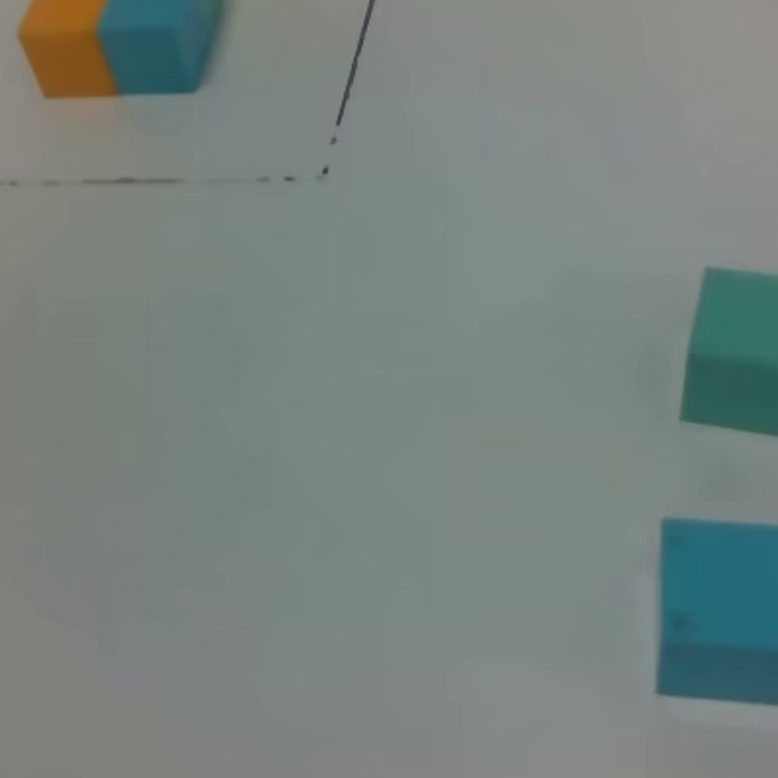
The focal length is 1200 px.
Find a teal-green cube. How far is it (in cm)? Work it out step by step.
Position in the image: (751, 348)
Edge pixels: (745, 430), (764, 276)
Apparent span = √((764 − 745)² + (430 − 276)²) = 155 px
Physical span ≈ 5.2 cm
Depth = focal length × physical span / apparent span = 1200 × 5.2 / 155 = 40.3 cm
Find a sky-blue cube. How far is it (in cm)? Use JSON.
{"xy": [733, 609], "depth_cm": 33.6}
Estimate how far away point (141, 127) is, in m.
0.564
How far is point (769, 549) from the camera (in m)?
0.345
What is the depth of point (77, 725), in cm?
37.4
